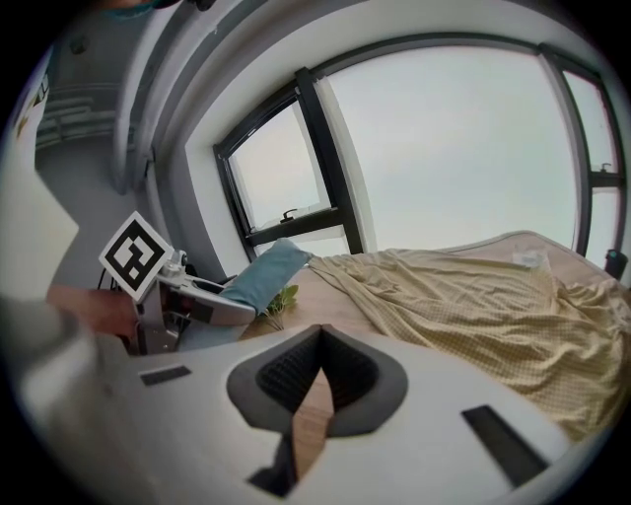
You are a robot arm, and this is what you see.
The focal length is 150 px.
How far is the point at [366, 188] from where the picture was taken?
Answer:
75.8 cm.
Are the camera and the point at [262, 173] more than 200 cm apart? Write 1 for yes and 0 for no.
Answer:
0
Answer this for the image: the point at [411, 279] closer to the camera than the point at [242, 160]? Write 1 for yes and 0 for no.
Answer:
1
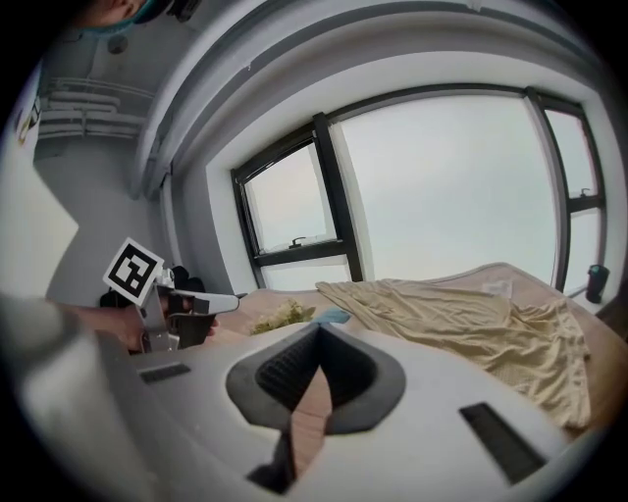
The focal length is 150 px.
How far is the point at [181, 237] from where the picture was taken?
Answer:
134.3 cm.
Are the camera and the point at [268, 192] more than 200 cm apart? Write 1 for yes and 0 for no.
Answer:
0
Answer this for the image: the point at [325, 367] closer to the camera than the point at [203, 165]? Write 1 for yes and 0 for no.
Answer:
1
